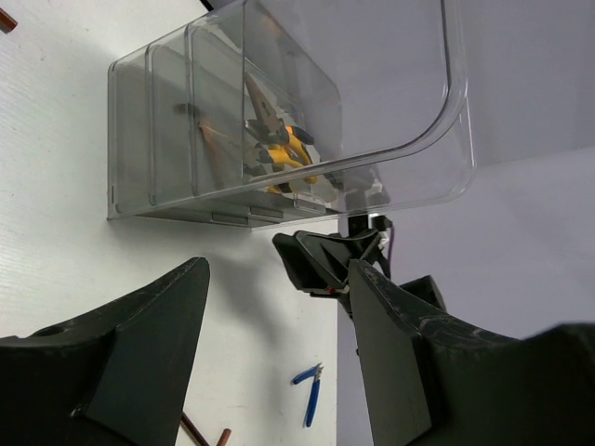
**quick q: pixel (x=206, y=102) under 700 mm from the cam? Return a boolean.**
true

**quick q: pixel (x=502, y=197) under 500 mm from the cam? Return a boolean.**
false

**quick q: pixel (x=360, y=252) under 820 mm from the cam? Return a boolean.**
true

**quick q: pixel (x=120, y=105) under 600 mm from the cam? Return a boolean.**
true

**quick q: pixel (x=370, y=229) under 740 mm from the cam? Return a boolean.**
true

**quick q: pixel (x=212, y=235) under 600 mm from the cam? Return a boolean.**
true

